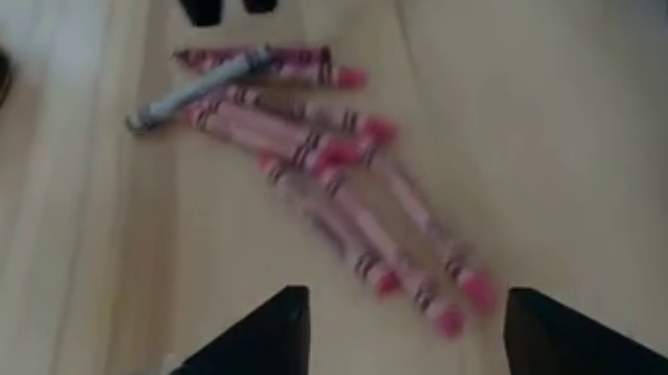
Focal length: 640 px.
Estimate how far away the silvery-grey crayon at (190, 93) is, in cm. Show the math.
Real size ~ 7.5 cm
Opposite edges: (131, 128), (265, 51)
Size in pixels = sqrt((265 - 131)**2 + (128 - 51)**2) = 155 px
Distance = focal length * real size / size in pixels = 640 * 7.5 / 155 = 31.0 cm
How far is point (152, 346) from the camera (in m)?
0.235
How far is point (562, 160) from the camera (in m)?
0.227
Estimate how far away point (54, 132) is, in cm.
33.2
